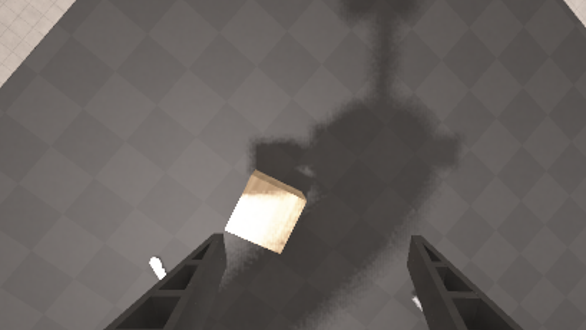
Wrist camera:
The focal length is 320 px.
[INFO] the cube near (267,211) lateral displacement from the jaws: 4 cm to the left
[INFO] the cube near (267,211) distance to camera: 24 cm
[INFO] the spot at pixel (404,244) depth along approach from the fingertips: 14 cm
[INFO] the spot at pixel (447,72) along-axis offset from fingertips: 19 cm
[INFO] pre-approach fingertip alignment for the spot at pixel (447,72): 12 cm to the right / 6 cm up
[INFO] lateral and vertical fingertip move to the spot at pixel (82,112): 19 cm to the left / 3 cm up
